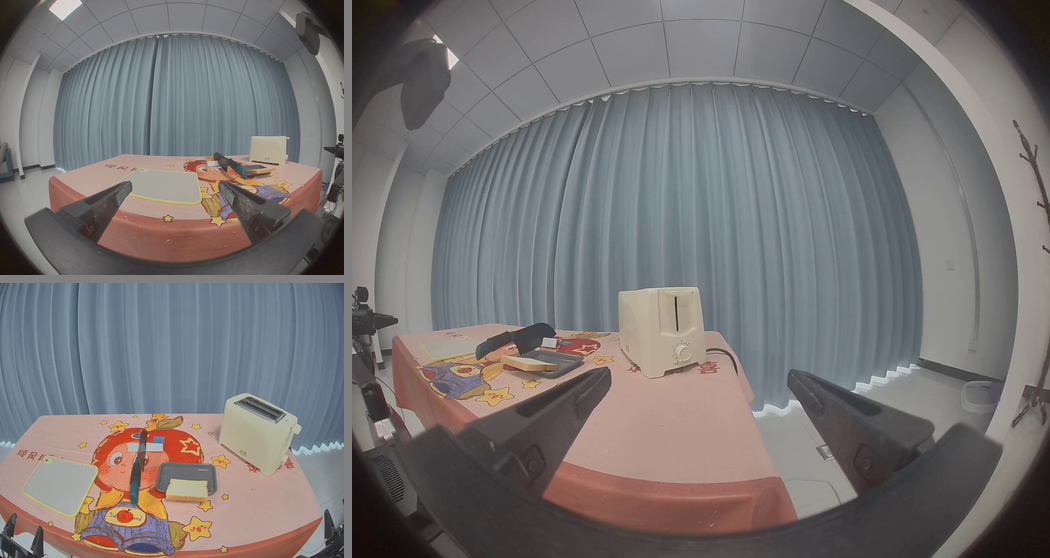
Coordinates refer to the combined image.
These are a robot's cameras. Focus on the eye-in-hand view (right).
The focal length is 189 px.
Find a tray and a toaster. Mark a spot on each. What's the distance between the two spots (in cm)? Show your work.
Tray: at (558, 358), depth ≈ 34.9 cm
Toaster: at (663, 330), depth ≈ 33.2 cm
Gap across the image ≈ 27.3 cm
Depth gap = 34.9 - 33.2 = 1.7 cm
Straight-line distance = √(gap across the image² + depth gap²) = √(27.3² + 1.7²) = 27.4 cm
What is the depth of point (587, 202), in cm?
119.9
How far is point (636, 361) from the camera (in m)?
0.34
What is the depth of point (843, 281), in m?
1.18
